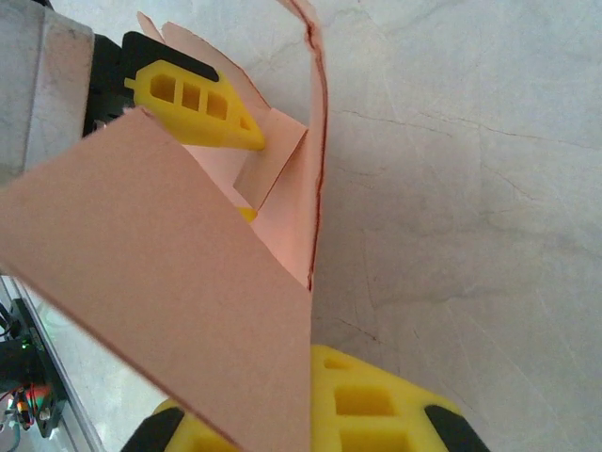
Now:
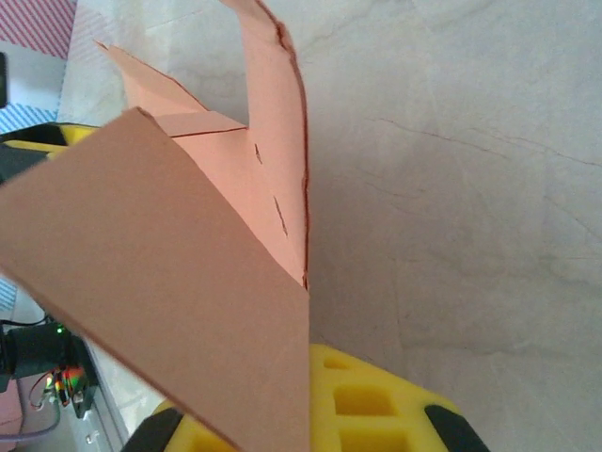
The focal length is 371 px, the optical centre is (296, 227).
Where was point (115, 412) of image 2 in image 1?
[87, 428]
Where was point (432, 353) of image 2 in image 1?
[398, 308]
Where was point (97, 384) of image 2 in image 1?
[66, 399]
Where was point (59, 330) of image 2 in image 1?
[24, 346]
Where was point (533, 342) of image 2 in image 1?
[480, 284]
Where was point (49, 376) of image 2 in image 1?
[10, 397]
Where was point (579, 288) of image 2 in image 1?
[511, 234]
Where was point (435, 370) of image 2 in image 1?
[401, 322]
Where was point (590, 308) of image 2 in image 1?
[520, 249]
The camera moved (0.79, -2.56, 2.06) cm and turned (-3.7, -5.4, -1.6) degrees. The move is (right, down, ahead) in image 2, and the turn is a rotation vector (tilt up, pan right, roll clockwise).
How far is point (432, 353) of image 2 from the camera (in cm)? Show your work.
Same point in image 1: (398, 308)
Lens distortion: small
Without the rotation = (398, 308) rotated by (3.7, 5.4, 1.6) degrees = (433, 289)
Shift in y = 289 - 353 = -64 px
Pixels from centre = 289 - 227 = 62 px
Depth = (focal length * move down - pixels from centre * move ahead) / shift = (371 * (-2.56) - 62 * 2.06) / (-64) = (-949.76 - 127.72) / (-64) = -1077.48 / (-64) = 16.8 cm
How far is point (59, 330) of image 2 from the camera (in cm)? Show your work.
Same point in image 1: (24, 346)
Lens distortion: small
Without the rotation = (24, 346) rotated by (3.7, 5.4, 1.6) degrees = (76, 307)
Shift in y = 307 - 330 = -23 px
Pixels from centre = 307 - 227 = 80 px
Depth = (focal length * move down - pixels from centre * move ahead) / shift = (371 * (-2.56) - 80 * 2.06) / (-23) = (-949.76 - 164.8) / (-23) = -1114.56 / (-23) = 48.5 cm
